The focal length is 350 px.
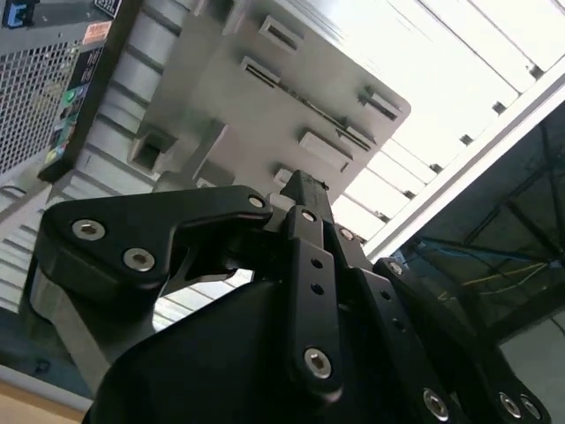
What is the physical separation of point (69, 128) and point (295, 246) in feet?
1.08

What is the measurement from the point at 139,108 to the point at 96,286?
32.3cm

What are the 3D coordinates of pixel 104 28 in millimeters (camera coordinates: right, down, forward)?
(-146, -150, 286)

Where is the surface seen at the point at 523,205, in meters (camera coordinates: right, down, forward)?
(0.877, -0.015, 1.250)

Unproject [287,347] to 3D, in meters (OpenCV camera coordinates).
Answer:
(0.001, 0.026, 0.065)

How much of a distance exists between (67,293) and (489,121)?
1.255ft

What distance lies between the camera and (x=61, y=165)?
0.36 meters

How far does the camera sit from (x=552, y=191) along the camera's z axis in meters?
1.21

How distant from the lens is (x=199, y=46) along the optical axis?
31.2cm

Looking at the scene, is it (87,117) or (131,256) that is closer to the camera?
(131,256)

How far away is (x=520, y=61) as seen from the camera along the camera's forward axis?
313 millimetres

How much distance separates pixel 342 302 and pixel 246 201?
0.04 metres

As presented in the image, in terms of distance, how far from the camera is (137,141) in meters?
0.32

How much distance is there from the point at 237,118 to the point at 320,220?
24.3 cm

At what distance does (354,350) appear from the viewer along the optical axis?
0.268ft

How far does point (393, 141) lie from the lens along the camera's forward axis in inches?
14.08

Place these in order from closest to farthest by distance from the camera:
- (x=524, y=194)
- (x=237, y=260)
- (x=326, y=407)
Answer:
(x=326, y=407)
(x=237, y=260)
(x=524, y=194)

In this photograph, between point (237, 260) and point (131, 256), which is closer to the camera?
point (131, 256)

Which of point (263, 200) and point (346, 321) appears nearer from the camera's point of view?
point (346, 321)

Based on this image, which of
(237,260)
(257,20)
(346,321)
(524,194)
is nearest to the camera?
(346,321)

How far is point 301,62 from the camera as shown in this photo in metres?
0.31

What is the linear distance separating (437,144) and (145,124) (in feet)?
0.98

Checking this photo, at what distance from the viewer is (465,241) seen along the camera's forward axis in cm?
134.7
